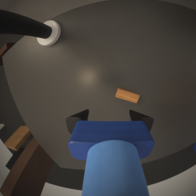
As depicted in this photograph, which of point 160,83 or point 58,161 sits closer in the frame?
point 160,83

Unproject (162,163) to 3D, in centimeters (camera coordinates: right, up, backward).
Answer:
(153.9, -165.2, -158.6)

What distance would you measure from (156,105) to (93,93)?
233mm

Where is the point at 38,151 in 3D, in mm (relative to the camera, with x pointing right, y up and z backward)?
(-833, -731, -1003)

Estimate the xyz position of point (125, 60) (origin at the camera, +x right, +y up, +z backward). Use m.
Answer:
(0.083, 0.114, -0.266)

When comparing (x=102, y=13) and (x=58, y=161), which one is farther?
(x=58, y=161)

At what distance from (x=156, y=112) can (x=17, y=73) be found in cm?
60.5

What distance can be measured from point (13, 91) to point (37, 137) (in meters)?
0.294

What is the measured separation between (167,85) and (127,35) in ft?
0.722

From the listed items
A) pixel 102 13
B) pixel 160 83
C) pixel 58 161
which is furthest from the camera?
pixel 58 161

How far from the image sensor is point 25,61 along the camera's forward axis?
11.52 inches

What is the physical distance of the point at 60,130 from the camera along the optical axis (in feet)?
1.321

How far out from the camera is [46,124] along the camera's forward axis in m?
0.400

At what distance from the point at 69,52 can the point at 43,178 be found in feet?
5.053

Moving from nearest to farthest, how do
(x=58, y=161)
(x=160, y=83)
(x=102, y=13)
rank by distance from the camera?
(x=102, y=13), (x=160, y=83), (x=58, y=161)

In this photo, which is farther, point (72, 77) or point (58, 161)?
point (58, 161)

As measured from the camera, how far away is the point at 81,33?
0.246 meters

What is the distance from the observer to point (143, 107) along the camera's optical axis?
12.58 inches

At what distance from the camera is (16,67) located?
1.002 ft

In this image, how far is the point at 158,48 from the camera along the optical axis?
23.5 cm

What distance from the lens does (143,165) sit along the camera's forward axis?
1.589 m

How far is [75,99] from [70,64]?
122 mm

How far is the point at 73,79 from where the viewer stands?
0.305 meters
